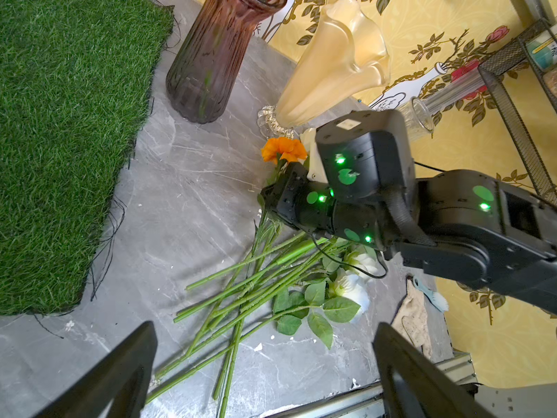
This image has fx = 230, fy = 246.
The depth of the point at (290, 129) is 19.6 in.
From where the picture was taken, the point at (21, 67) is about 10.1 in away.
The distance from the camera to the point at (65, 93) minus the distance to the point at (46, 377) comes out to 2.5 in.
